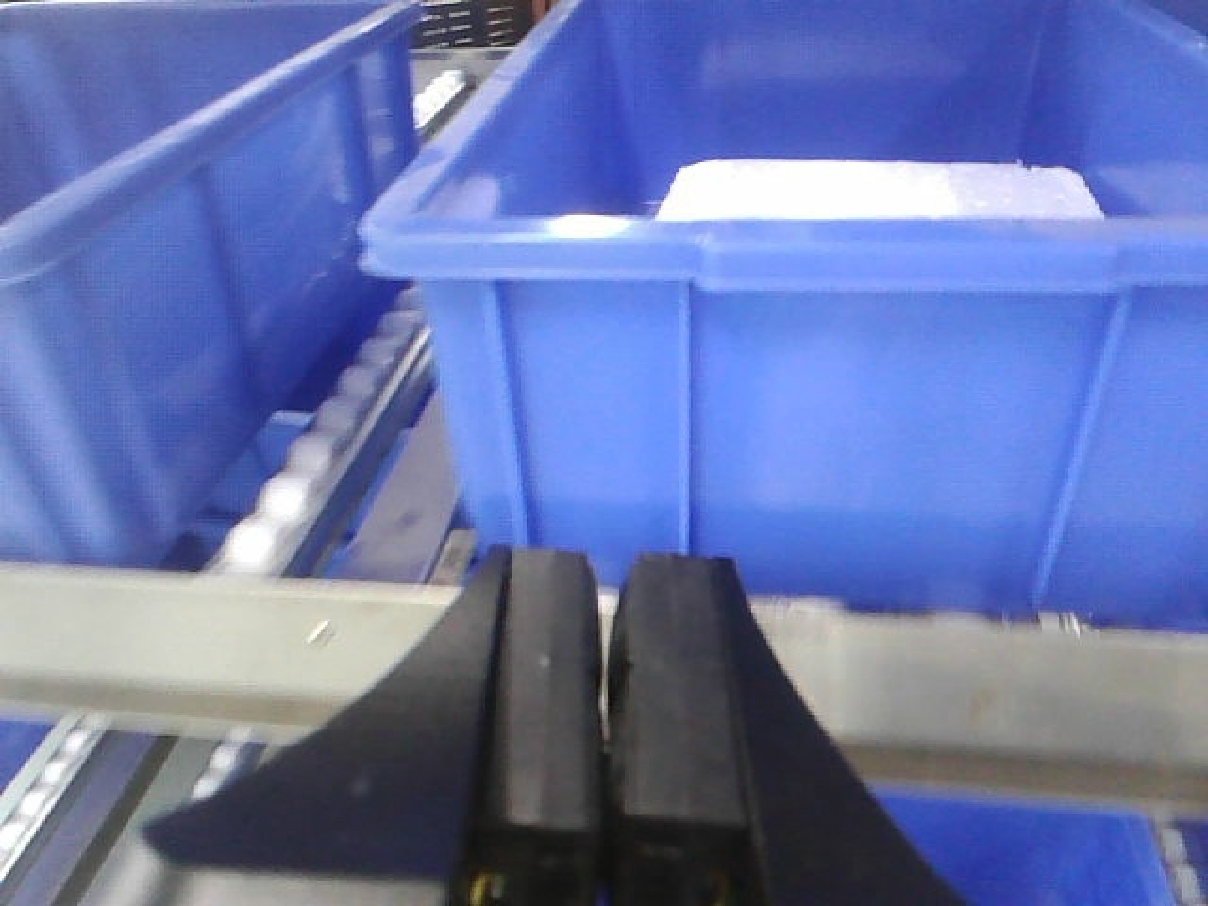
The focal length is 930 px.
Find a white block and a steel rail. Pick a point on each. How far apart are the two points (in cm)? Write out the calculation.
White block: pixel (878, 189), depth ≈ 57.7 cm
Steel rail: pixel (227, 633), depth ≈ 42.2 cm
Difference across the image ≈ 41.5 cm
Depth difference = 57.7 - 42.2 = 15.5 cm
Total distance = √(difference across the image² + depth difference²) = √(41.5² + 15.5²) = 44.3 cm
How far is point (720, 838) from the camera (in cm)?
7.5
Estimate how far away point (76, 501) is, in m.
0.376
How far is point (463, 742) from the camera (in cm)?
7.8
